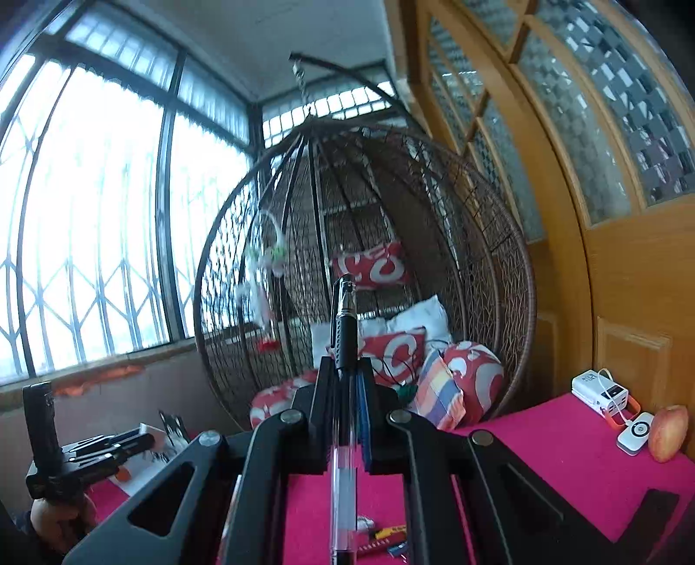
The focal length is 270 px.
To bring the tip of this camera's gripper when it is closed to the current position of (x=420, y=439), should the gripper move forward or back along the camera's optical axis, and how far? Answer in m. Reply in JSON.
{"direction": "back", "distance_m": 0.065}

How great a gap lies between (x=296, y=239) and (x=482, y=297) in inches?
31.61

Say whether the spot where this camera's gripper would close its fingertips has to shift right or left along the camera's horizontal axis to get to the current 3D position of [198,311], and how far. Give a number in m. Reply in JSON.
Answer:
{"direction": "left", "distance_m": 0.446}

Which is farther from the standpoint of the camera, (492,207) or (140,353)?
(140,353)

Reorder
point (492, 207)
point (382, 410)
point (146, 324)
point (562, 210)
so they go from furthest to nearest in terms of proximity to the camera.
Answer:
point (146, 324), point (492, 207), point (562, 210), point (382, 410)

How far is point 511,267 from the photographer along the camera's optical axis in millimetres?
605

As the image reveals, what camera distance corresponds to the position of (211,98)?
4.281ft

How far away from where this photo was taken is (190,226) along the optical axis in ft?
3.969

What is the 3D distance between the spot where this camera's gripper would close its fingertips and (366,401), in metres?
0.042

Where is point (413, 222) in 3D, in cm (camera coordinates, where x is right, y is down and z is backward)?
(34.2, -35.4, -127.0)

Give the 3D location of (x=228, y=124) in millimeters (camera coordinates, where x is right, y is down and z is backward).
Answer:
(-822, -1199, -1494)

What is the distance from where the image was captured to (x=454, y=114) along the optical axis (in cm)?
90.1

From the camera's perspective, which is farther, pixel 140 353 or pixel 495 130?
pixel 140 353

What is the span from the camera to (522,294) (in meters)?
0.551

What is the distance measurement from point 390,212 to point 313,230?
440mm

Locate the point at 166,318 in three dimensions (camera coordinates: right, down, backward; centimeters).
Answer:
(-71.0, 9.9, -89.6)

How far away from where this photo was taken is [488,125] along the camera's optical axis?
0.658 m

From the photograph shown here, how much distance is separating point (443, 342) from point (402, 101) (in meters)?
1.645

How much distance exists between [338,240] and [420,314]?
1.586 feet

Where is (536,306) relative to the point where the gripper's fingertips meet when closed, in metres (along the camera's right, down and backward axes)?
(0.429, -0.007, -0.358)

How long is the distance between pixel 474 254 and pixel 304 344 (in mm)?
760

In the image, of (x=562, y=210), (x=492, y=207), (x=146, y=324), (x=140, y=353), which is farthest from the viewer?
(x=146, y=324)

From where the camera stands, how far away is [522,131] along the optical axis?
1.500ft

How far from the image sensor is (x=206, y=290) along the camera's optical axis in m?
0.781

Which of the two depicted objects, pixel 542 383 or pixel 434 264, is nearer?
pixel 542 383

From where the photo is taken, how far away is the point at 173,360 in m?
0.753

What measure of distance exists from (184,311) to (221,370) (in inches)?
20.53
